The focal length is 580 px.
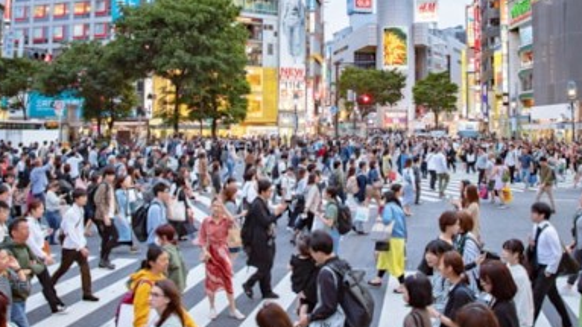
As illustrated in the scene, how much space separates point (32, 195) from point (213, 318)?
339 inches

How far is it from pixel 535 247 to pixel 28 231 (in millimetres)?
5628

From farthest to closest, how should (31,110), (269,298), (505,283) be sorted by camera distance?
(31,110), (269,298), (505,283)

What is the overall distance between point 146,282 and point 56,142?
34.4 m

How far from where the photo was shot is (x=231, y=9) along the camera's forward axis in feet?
131

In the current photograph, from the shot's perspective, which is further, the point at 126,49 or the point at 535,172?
the point at 126,49

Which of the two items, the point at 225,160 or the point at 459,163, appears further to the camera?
the point at 459,163

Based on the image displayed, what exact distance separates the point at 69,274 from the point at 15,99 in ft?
198

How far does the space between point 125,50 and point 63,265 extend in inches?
1275

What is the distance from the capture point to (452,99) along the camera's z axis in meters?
81.4

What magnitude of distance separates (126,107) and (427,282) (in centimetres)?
4626

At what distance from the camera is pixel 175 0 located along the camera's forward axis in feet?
127

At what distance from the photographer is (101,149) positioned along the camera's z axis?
27239 mm

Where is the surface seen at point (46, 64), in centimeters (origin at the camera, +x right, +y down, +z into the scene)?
(-2045, -823, 4777)

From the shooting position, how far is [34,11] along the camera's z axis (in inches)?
3091

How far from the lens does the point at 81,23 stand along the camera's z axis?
76.4m

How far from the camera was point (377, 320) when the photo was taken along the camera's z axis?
759 cm

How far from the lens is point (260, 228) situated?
810 cm

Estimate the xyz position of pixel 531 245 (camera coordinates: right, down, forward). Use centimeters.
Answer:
(281, 97, 696)

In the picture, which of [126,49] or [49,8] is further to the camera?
[49,8]

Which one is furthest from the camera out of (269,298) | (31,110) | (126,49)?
(31,110)

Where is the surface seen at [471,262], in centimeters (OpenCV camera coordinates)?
(174, 96, 568)

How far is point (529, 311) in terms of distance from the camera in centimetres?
558
